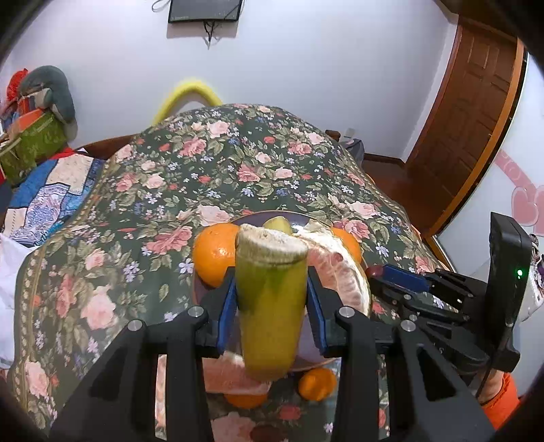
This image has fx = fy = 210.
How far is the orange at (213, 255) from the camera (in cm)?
19.3
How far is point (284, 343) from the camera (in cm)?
10.0
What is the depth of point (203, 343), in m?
0.062
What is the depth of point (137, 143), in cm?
43.2
